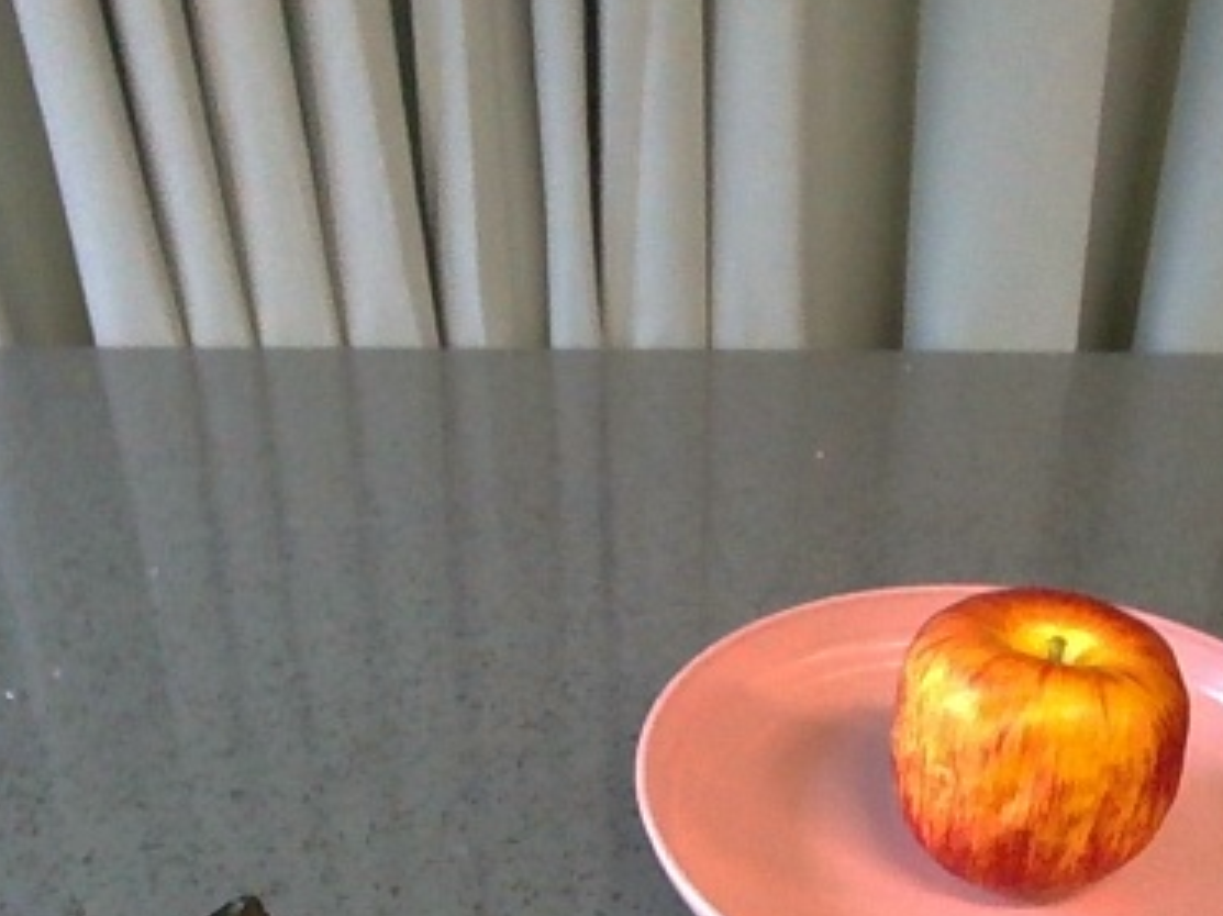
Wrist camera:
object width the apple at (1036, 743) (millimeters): 66
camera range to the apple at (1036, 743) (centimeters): 28.9
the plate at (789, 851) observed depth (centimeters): 34.0
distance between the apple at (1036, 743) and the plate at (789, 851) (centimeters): 7.9
